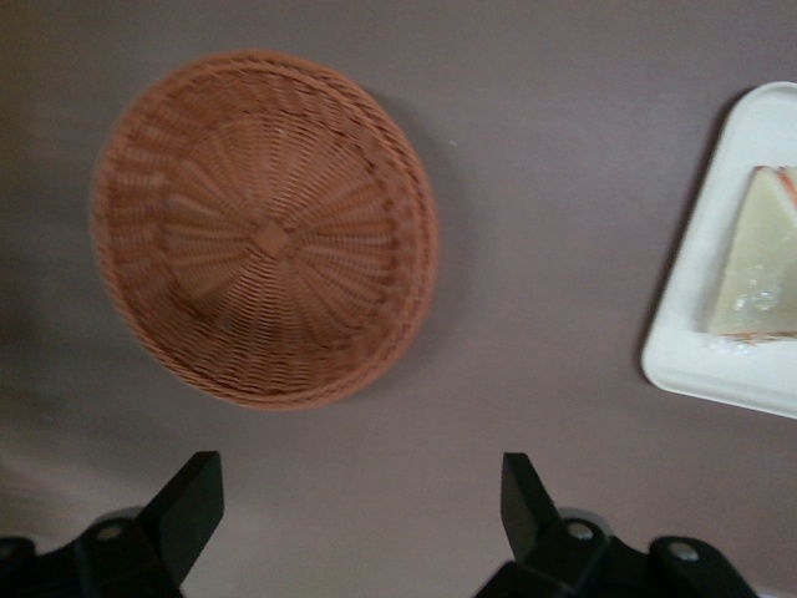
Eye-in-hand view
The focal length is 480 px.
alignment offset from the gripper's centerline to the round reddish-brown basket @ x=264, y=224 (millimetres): left by 109; up by 78
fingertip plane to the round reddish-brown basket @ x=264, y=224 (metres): 0.29
